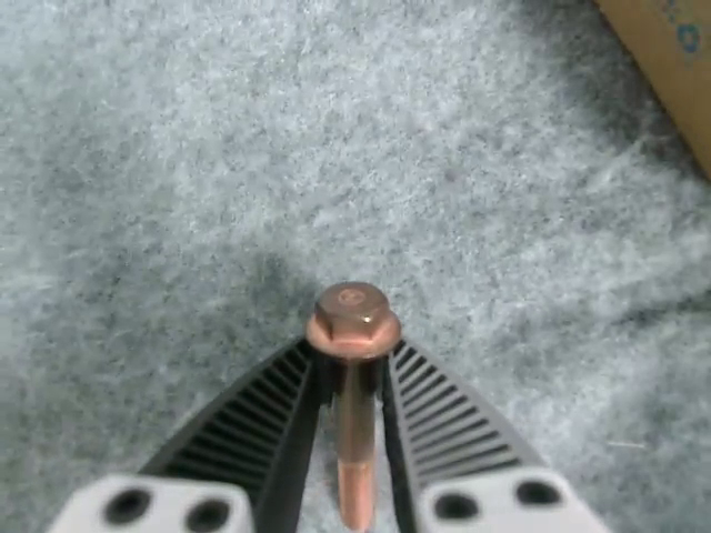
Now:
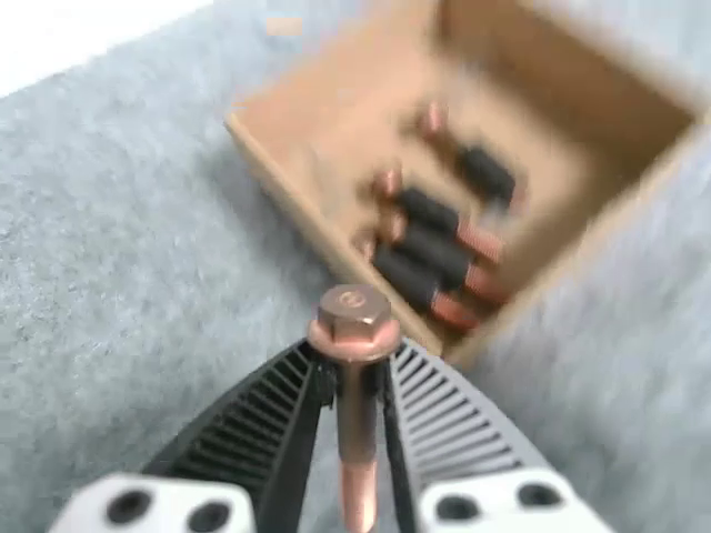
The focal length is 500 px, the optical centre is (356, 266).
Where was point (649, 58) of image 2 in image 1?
out of view
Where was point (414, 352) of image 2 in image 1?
on the gripper
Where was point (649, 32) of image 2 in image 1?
out of view
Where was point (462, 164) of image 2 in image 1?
out of view
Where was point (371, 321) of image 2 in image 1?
moved
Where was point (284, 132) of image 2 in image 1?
out of view
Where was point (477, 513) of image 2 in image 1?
on the gripper
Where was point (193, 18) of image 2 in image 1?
out of view
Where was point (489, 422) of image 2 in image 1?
on the gripper
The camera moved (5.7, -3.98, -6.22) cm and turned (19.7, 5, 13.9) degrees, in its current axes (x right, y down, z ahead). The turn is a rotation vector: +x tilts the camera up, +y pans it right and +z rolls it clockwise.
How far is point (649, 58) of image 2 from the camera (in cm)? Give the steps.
Match in image 1: out of view, so can't triangulate
Depth: about 29.2 cm
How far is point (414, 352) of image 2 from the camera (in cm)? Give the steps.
Match in image 1: it moves with the camera, so can't triangulate
Depth: about 11.7 cm
